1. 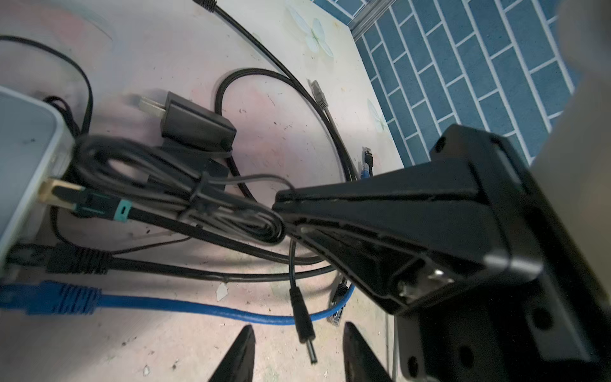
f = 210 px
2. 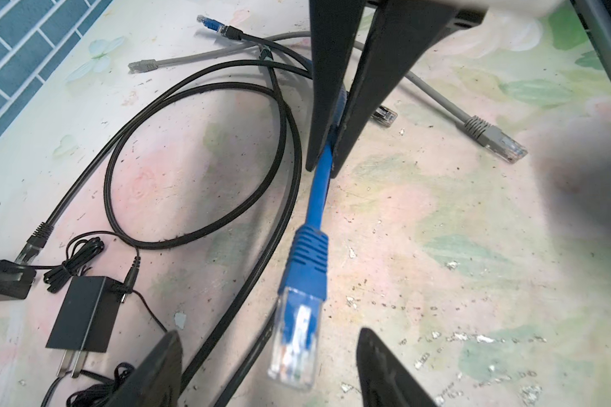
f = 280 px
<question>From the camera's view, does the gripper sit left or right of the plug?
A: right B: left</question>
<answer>A</answer>
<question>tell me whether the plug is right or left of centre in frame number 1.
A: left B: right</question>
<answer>A</answer>
